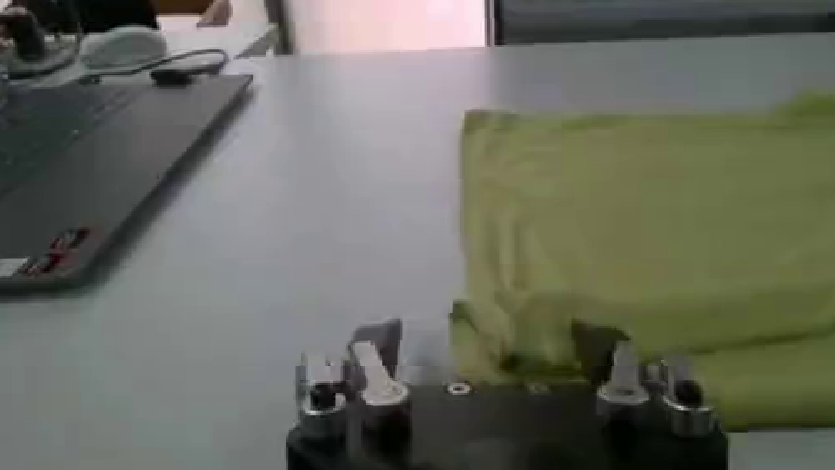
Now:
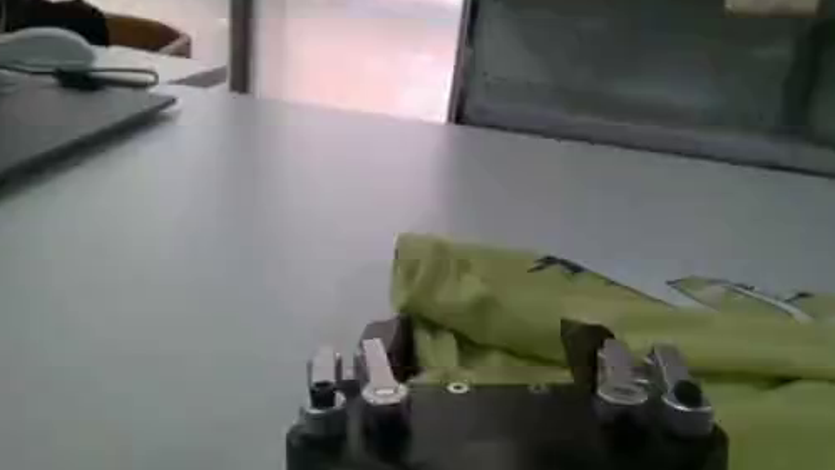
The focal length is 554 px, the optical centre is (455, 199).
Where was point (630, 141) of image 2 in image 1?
[674, 17]
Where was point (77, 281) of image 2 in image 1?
[251, 254]
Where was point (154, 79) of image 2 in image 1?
[223, 57]
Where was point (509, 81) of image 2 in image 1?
out of view
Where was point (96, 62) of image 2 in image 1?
[169, 50]
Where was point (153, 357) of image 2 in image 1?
[325, 300]
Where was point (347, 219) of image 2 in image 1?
[427, 166]
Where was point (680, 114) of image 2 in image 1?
out of view
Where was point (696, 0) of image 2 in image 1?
out of view
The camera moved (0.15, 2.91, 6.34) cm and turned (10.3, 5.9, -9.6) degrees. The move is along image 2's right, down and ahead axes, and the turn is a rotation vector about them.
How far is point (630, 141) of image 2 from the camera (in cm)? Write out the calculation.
Match in image 1: (674, 17)
Lens distortion: small
Without the rotation = (674, 17) rotated by (-10.3, -5.9, 9.6) degrees = (621, 157)
Parallax in y = 157 - 141 = 16 px
Pixels from centre = 157 - 199 = -42 px
Depth = (focal length × move down - pixels from centre × move ahead) / parallax = (554 × 2.91 - (-42) × 6.34) / 16 = (1612.14 - (-266.28)) / 16 = 1878.42 / 16 = 117.4 cm
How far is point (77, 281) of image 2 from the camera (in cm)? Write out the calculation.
Match in image 1: (251, 254)
Lens distortion: small
Without the rotation = (251, 254) rotated by (-10.3, -5.9, 9.6) degrees = (161, 319)
Parallax in x = 161 - 77 = 84 px
Pixels from centre = 161 - 455 = -294 px
Depth = (focal length × move right - pixels from centre × move ahead) / parallax = (554 × 0.15 - (-294) × 6.34) / 84 = (83.1 - (-1863.96)) / 84 = 1947.06 / 84 = 23.2 cm
